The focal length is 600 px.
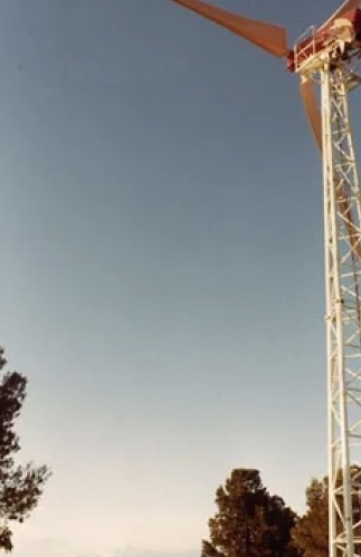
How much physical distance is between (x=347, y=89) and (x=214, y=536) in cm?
3082

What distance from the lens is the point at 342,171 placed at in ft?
67.2

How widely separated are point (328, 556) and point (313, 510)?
264 cm

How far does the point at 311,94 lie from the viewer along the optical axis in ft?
74.5

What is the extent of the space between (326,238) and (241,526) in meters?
27.0

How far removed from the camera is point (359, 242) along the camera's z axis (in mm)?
19842

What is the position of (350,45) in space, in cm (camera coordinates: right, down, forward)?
(588, -809, 2078)

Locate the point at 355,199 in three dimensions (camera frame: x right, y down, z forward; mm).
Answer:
(5827, -2637, 20007)

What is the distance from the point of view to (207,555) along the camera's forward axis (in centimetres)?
4064

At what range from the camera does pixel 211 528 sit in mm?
40640

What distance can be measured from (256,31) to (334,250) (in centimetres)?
934

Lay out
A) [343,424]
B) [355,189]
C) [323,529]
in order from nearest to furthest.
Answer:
[343,424], [355,189], [323,529]

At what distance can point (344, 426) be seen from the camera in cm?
1654

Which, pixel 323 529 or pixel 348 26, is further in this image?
pixel 323 529

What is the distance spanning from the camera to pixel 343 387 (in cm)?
1698

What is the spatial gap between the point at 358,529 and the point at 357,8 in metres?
25.3

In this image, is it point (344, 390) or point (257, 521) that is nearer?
point (344, 390)

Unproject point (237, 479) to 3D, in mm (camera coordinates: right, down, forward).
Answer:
(3891, 13715, 41431)

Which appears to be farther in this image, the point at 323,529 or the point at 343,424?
the point at 323,529

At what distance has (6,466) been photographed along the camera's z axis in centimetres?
2229

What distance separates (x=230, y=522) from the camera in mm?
40222

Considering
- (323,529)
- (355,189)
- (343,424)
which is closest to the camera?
(343,424)

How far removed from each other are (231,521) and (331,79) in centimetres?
3002
